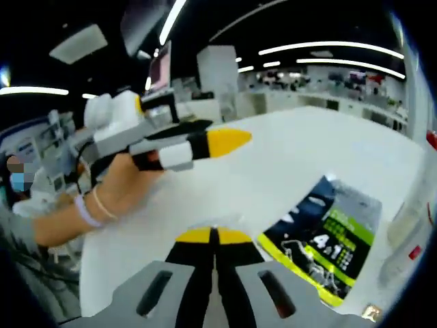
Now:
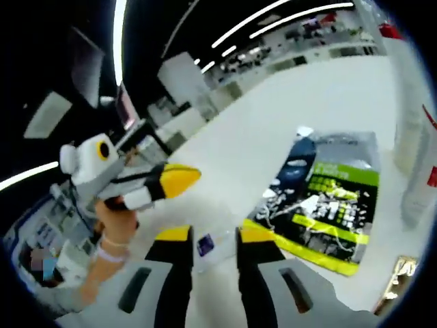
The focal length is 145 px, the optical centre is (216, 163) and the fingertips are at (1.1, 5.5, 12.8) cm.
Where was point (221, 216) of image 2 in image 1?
[234, 221]
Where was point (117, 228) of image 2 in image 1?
[116, 193]
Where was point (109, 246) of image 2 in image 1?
[94, 205]
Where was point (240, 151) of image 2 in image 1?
[264, 165]
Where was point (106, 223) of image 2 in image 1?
[108, 180]
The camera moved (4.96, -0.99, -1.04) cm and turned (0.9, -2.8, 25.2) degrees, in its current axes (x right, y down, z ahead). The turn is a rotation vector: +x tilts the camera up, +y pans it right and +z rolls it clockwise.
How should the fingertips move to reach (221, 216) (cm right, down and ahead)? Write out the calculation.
In image 1: (234, 221)
Lens distortion: small
Corrected for the turn = (234, 221) rotated by (-0.9, 2.8, -25.2) degrees = (265, 209)
Disparity in x = 265 - 221 = 44 px
Pixels from centre = 265 - 216 = 49 px
Depth = (focal length * move right - pixels from centre * move ahead) / disparity = (145 * 4.96 - 49 * (-1.04)) / 44 = (719.2 - (-50.96)) / 44 = 770.16 / 44 = 17.5 cm
Right of the camera ~ 0.6 cm
Down from the camera ~ 6.7 cm
From the fingertips = (right, down, depth) - fingertips = (0.6, 6.7, 17.5) - (1.1, 5.5, 12.8) = (-0.5, 1.2, 4.7) cm
Between the fingers? no
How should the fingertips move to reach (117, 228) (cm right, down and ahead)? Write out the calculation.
In image 1: (116, 193)
Lens distortion: too large to triangulate
Depth ~ 17.1 cm
Right of the camera ~ -15.4 cm
Down from the camera ~ 10.1 cm
From the fingertips = (right, down, depth) - fingertips = (-15.4, 10.1, 17.1) - (1.1, 5.5, 12.8) = (-16.5, 4.6, 4.3) cm
Between the fingers? no
